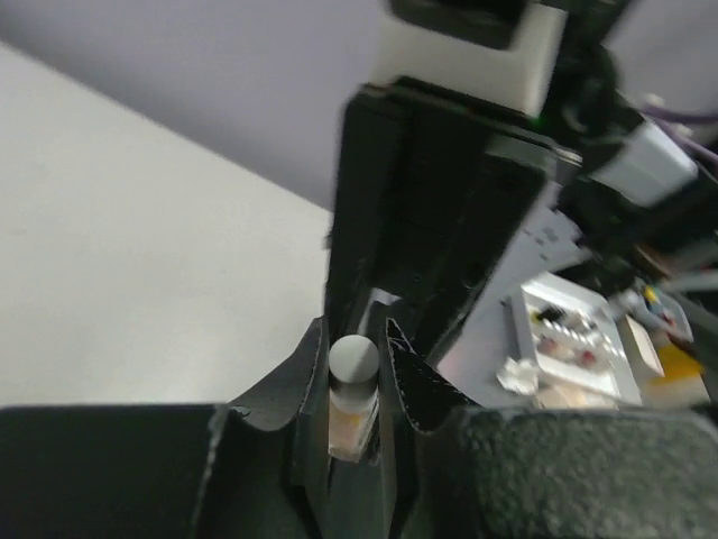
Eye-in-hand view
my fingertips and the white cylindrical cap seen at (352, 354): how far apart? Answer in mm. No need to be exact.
16 millimetres
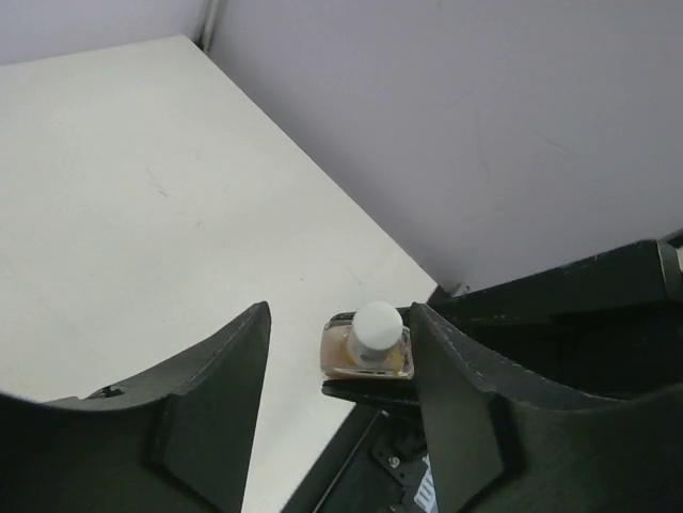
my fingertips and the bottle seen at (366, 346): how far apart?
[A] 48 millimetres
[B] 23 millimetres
B
